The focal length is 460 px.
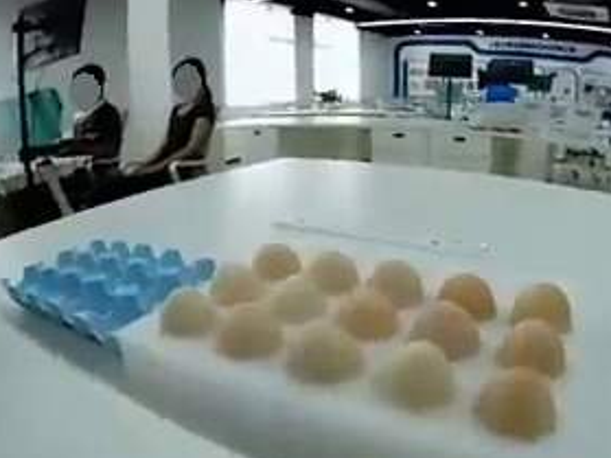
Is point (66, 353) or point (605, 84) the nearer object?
point (66, 353)

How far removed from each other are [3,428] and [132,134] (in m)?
5.072

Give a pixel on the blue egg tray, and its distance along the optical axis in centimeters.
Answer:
[104, 290], 37.5 centimeters

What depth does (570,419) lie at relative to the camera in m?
0.182

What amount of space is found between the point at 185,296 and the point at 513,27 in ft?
23.693

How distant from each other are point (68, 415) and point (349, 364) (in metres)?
0.186

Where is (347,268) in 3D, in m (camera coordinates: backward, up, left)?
(-0.352, -0.030, -0.032)

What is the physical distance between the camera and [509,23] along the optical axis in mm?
5937

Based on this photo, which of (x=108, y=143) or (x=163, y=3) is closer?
(x=108, y=143)

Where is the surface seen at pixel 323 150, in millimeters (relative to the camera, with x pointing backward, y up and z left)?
(-3900, 673, -142)

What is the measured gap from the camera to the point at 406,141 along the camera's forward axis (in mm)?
2937

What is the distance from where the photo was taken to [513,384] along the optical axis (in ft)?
0.622

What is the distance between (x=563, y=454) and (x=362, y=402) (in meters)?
0.102

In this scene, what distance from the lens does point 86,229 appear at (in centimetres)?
73.1

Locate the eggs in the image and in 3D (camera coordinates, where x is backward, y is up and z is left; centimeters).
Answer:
(373, 334), at (-27.5, -6.4, -4.1)

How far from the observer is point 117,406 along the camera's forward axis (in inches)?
10.44

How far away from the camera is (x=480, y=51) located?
20.736 ft

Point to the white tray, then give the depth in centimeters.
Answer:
[362,450], 20.1 centimeters

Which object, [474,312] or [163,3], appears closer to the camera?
[474,312]

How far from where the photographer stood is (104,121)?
9.017 ft
